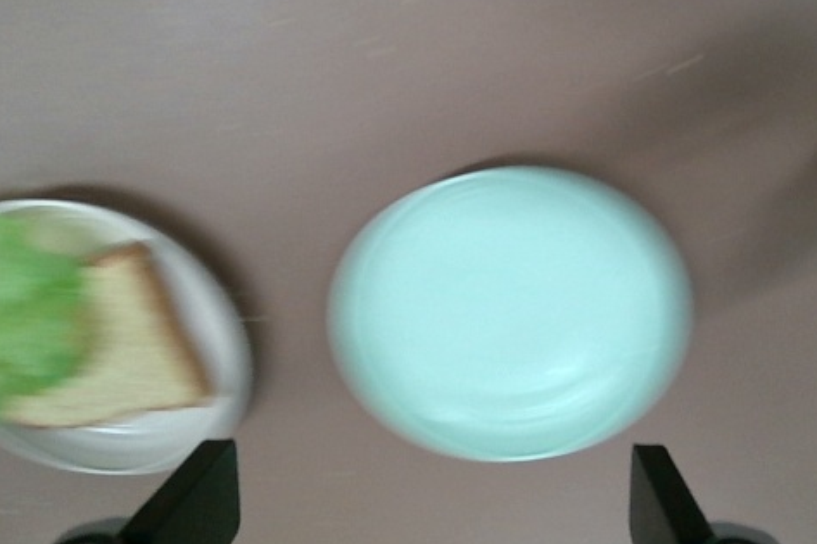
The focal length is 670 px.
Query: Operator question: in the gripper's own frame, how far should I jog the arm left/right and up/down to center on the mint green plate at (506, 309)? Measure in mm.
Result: 26 millimetres right, 28 millimetres down.
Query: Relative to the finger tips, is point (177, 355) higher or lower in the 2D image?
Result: Higher.
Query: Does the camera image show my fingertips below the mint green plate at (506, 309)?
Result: Yes.
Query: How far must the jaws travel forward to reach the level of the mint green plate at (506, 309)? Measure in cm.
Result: 25.1 centimetres.
